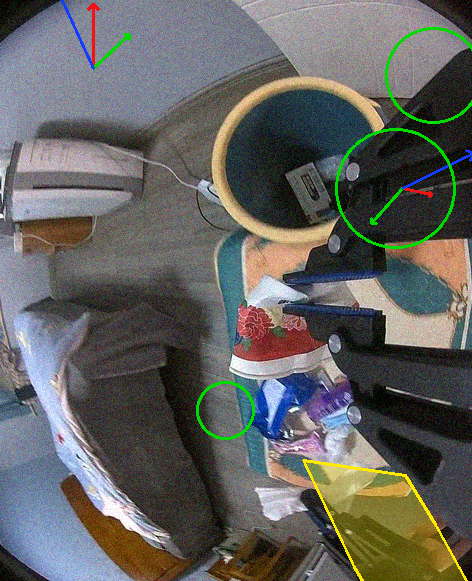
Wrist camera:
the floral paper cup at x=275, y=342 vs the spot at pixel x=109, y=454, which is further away The spot at pixel x=109, y=454
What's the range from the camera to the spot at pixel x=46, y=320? 80.8 centimeters
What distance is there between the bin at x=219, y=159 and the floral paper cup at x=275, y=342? 30.2 centimeters
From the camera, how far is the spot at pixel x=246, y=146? 34.1 centimeters
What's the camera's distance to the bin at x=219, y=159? 32.1 centimeters
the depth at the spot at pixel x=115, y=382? 58.9 centimeters
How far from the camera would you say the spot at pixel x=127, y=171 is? 79.5 centimeters
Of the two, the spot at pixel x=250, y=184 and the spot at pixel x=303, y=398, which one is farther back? The spot at pixel x=250, y=184
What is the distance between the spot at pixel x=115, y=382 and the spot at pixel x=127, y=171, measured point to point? 80.9 centimeters
